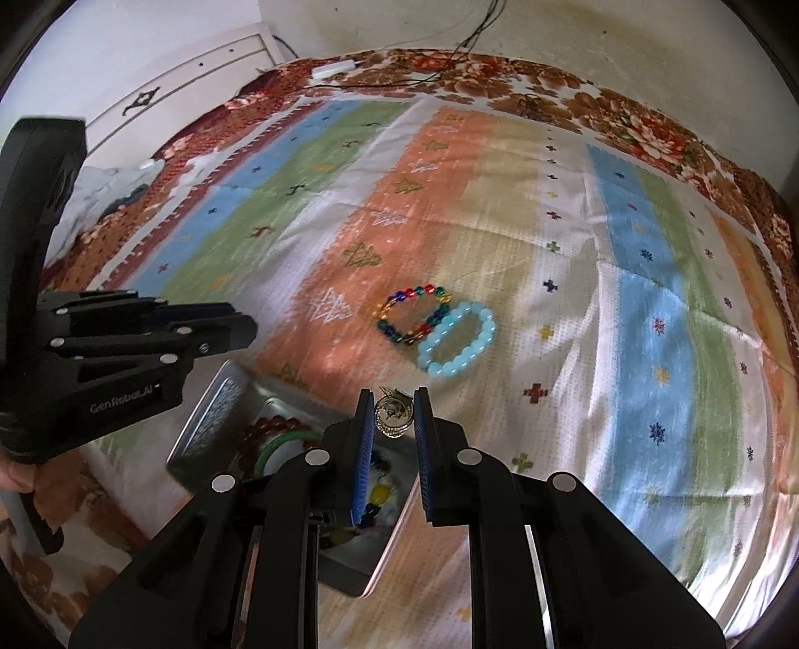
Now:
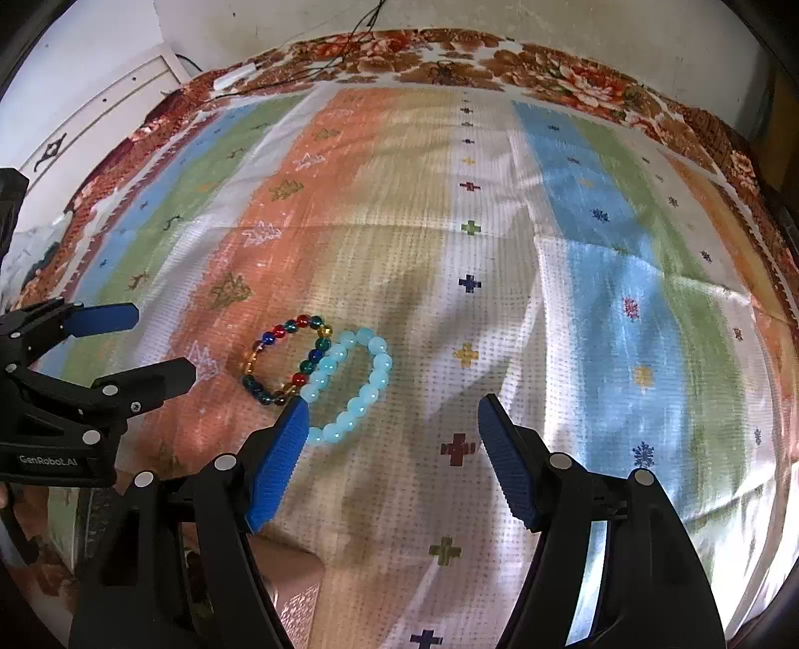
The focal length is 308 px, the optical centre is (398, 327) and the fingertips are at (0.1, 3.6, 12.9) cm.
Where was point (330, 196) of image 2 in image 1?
[446, 201]
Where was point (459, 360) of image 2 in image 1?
[540, 335]
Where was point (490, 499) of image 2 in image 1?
[555, 429]
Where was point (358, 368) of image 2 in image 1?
[469, 328]
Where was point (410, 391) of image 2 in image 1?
[505, 350]
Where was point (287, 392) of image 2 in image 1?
[415, 336]
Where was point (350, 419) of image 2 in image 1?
[463, 361]
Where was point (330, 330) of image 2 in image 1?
[450, 299]
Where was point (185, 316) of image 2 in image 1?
[318, 267]
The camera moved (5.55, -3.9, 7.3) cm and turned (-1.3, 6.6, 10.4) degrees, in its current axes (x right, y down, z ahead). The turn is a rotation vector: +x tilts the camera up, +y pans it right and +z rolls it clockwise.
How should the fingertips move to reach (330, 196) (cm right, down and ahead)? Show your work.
In image 1: (446, 201)
Lens distortion: too large to triangulate
Estimated depth ≈ 27.7 cm
Right of the camera ≈ -6.7 cm
Down from the camera ≈ -12.7 cm
Offset = (right, down, depth) - fingertips = (-6.7, -12.7, 27.7) - (0.1, 3.6, 12.9) = (-6.8, -16.3, 14.8) cm
Between the fingers? no
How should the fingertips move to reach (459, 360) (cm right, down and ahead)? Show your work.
In image 1: (540, 335)
Lens distortion: small
With the camera's turn undone = (540, 335) rotated by (1.3, -6.6, -10.4) degrees = (498, 306)
Shift in y = 306 - 360 = -54 px
Pixels from centre = 306 - 327 = -21 px
Depth = (focal length · move down - pixels from centre · move ahead) / shift = (308 · (-3.9) - (-21) · 7.3) / (-54) = (-1201.2 - (-153.3)) / (-54) = -1047.9 / (-54) = 19.4 cm
Right of the camera = (x - centre x) · depth / focal length = (459 - 398) · 19.4 / 308 = 3.8 cm
Down from the camera = (y - centre y) · depth / focal length = (360 - 327) · 19.4 / 308 = 2.1 cm
Offset = (right, down, depth) - fingertips = (3.8, 2.1, 19.4) - (0.1, 3.6, 12.9) = (3.7, -1.5, 6.5) cm
Between the fingers? no
